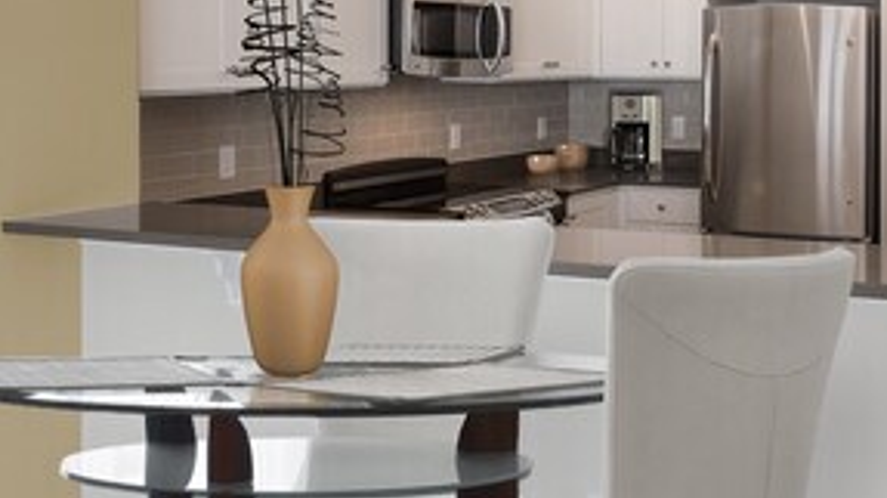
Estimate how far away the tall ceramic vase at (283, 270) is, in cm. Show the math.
Opposite edges: (289, 186), (289, 379)
Real span ≈ 29.5 cm
Apparent span = 379 - 186 = 193 px
Focal length ≈ 1440 px
Distance from the camera = focal length * real span / apparent span = 1440 * 29.5 / 193 = 220.1 cm
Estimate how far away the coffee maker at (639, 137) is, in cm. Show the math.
Opposite edges: (636, 92), (636, 171)
Real span ≈ 35.8 cm
Apparent span = 171 - 92 = 79 px
Distance from the camera = focal length * real span / apparent span = 1440 * 35.8 / 79 = 652.6 cm
